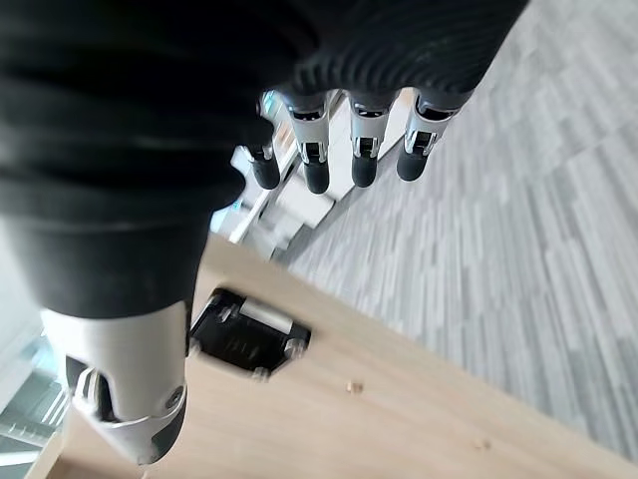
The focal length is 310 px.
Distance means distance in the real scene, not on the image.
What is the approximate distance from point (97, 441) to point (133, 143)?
38.6 cm

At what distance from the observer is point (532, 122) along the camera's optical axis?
1234 millimetres

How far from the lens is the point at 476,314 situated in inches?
40.48

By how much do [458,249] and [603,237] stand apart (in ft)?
1.51

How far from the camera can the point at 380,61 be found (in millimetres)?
68

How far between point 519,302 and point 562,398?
11.01 inches

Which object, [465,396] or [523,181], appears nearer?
[465,396]

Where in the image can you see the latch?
(245,334)

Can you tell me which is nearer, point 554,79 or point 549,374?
point 549,374

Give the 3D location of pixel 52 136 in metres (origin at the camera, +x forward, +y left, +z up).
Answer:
(0.043, 0.035, 0.016)

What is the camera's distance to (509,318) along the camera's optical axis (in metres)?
0.93

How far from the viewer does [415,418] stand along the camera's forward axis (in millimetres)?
196

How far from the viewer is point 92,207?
0.05 metres

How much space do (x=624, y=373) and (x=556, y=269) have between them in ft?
1.03

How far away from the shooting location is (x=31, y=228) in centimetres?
5.3

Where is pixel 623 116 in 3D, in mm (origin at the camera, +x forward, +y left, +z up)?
(914, -957, 414)

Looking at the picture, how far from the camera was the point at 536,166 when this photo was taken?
1112mm

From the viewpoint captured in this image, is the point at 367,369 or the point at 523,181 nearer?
the point at 367,369
